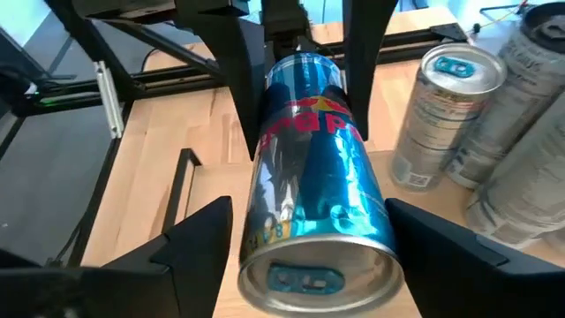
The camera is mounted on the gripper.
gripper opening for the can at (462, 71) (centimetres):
4.6
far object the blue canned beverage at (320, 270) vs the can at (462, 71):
can
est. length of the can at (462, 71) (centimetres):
13.7
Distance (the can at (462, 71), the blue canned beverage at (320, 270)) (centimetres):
17.4
